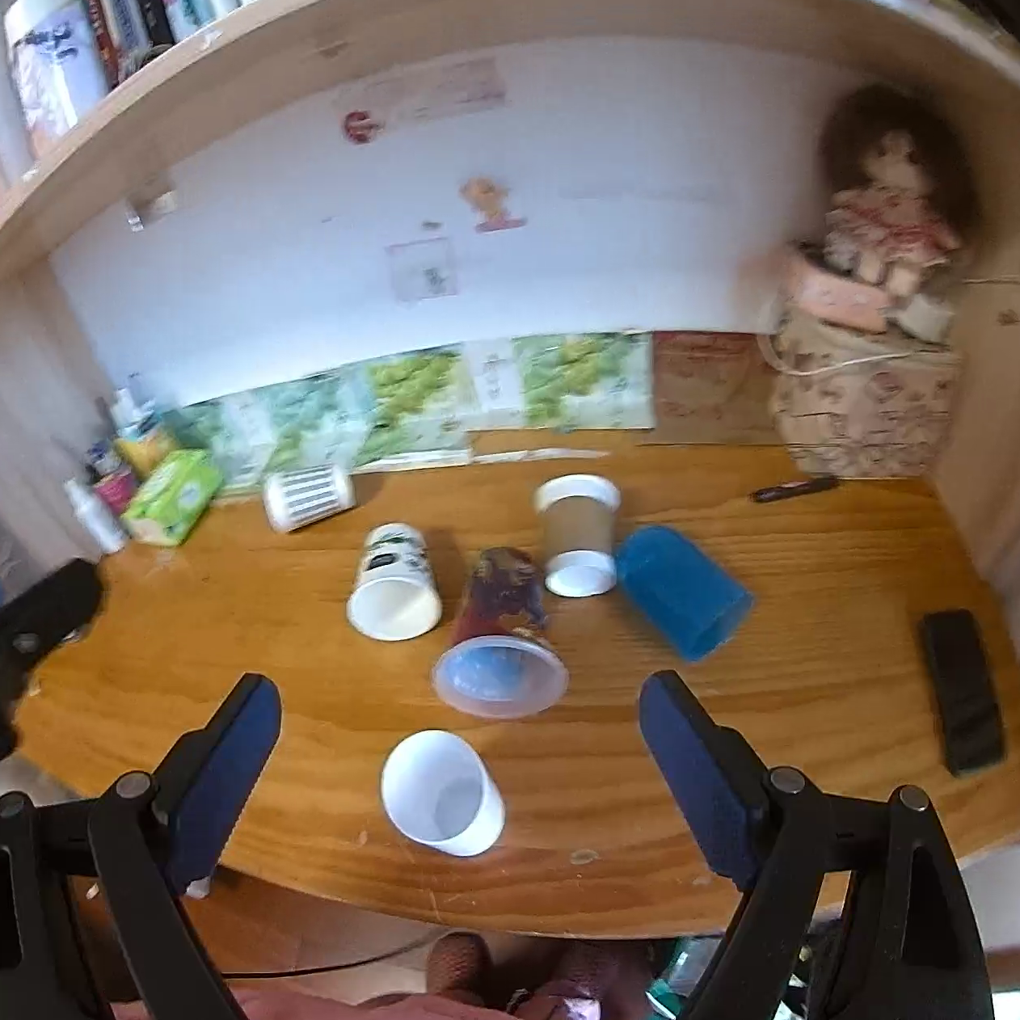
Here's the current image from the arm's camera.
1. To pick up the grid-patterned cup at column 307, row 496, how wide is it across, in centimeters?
approx. 6.0 centimeters
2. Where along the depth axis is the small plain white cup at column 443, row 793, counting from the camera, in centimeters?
approx. 30.4 centimeters
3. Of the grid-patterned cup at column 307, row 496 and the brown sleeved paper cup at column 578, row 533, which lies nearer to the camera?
the brown sleeved paper cup
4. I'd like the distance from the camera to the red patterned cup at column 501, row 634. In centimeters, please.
approx. 31.9 centimeters
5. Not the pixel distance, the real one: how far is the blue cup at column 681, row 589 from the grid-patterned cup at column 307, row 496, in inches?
approx. 15.3 inches
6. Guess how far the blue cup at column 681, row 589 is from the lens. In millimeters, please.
approx. 345 millimeters
